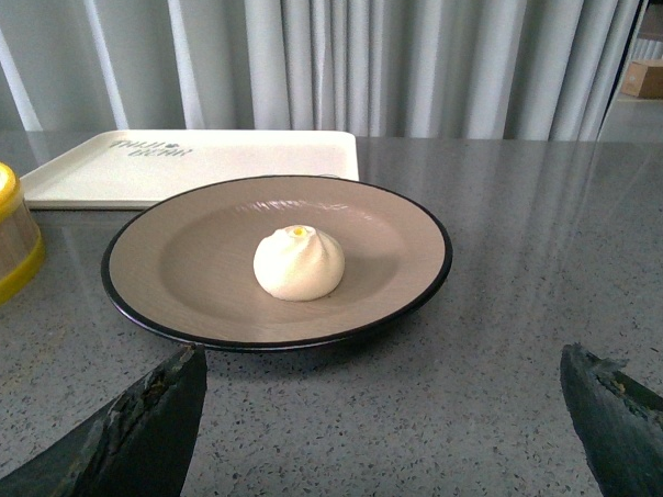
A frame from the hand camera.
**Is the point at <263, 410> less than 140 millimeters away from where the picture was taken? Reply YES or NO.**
NO

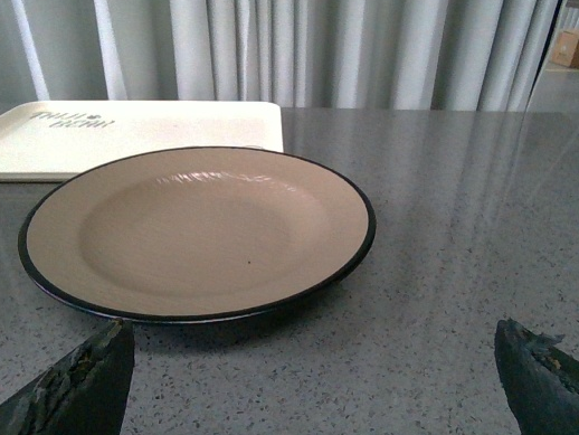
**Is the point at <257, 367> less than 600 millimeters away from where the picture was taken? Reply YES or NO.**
YES

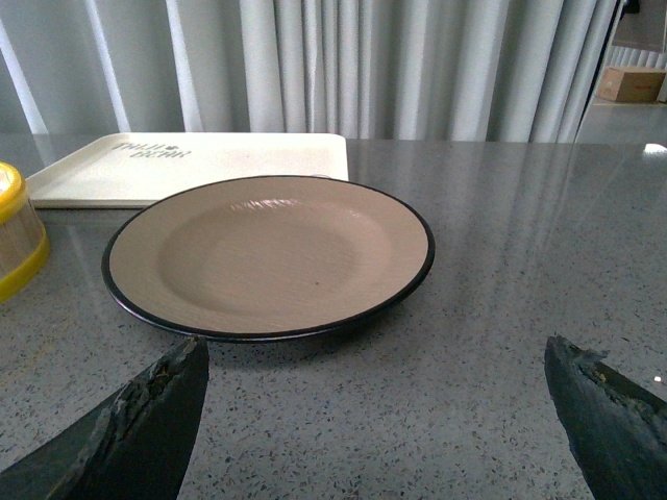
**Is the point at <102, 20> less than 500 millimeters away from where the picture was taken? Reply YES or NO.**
NO

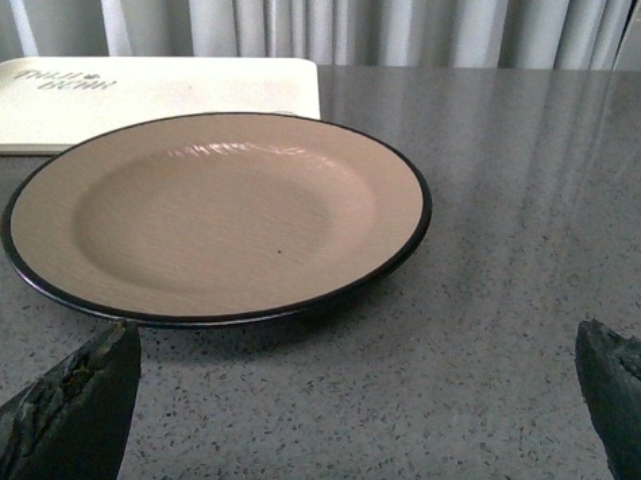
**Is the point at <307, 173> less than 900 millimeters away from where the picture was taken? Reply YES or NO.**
YES

